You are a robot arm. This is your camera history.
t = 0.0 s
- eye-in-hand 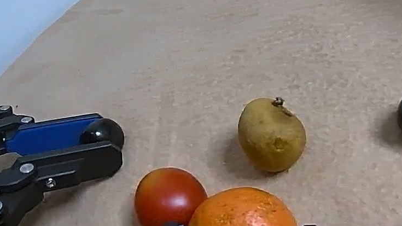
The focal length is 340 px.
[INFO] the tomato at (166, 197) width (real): 0.029 m
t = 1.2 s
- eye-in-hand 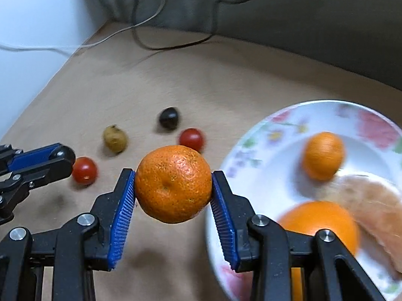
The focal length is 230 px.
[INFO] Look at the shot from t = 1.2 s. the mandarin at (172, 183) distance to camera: 0.101 m
